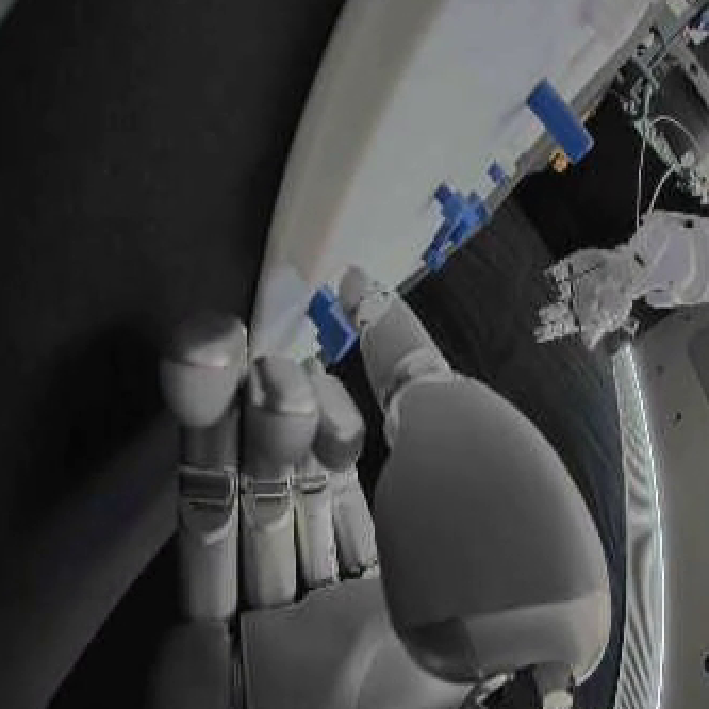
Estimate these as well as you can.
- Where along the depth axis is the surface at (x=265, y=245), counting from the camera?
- I'd estimate 9.8 centimeters.
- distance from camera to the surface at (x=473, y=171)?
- About 16.0 centimeters from the camera.
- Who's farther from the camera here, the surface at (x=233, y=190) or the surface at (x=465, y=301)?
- The surface at (x=465, y=301) lies farther out.
